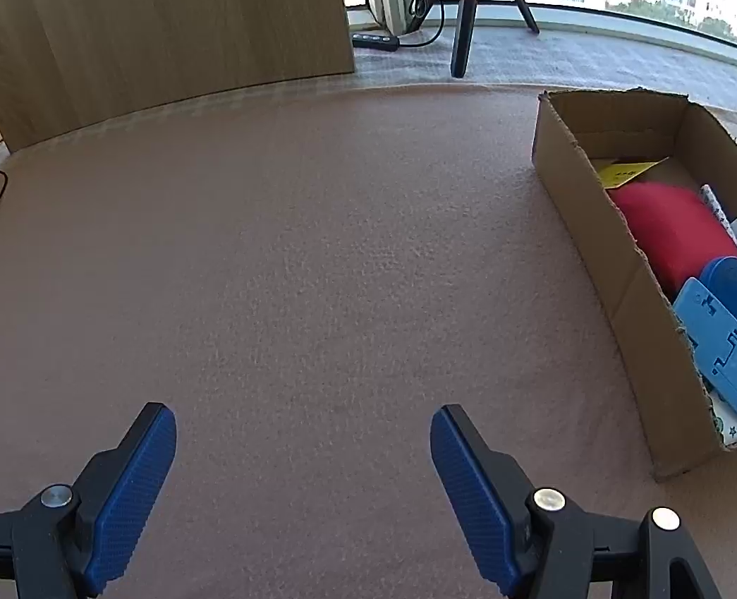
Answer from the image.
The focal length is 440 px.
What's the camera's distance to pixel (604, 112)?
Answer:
~28.6cm.
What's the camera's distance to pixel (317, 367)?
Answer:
~24.5cm.
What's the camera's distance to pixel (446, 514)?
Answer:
~19.3cm.
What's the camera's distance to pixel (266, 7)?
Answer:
~38.0cm.
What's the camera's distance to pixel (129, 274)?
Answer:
~30.2cm.
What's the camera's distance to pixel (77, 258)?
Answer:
~32.1cm.
